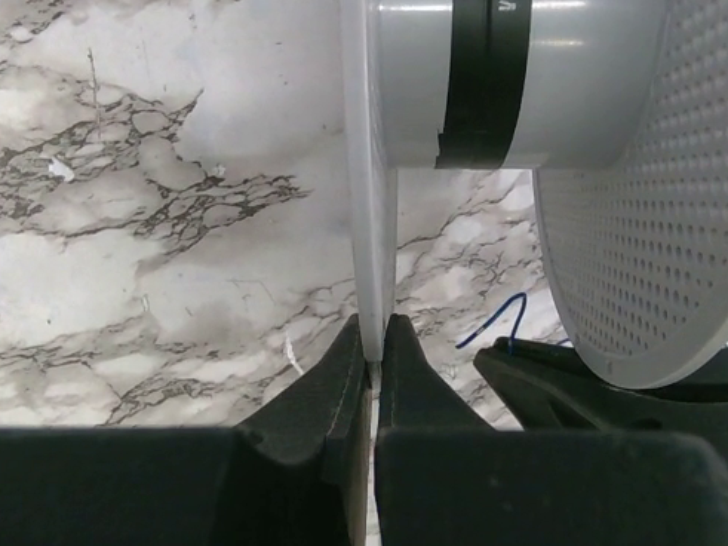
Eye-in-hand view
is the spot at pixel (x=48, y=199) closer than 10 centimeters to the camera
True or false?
False.
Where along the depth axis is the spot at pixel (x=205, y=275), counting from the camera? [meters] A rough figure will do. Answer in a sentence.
The spot at pixel (x=205, y=275) sits 0.24 meters from the camera.
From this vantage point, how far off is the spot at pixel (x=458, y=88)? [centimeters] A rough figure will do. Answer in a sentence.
The depth of the spot at pixel (x=458, y=88) is 13 centimeters.
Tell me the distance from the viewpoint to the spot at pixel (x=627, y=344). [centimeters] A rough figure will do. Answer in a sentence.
The camera is separated from the spot at pixel (x=627, y=344) by 14 centimeters.
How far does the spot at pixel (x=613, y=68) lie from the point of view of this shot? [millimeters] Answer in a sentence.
The range from the camera to the spot at pixel (x=613, y=68) is 123 millimeters.
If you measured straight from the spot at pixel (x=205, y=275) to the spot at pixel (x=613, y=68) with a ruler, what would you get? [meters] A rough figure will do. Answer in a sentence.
The spot at pixel (x=205, y=275) and the spot at pixel (x=613, y=68) sit about 0.18 meters from each other.
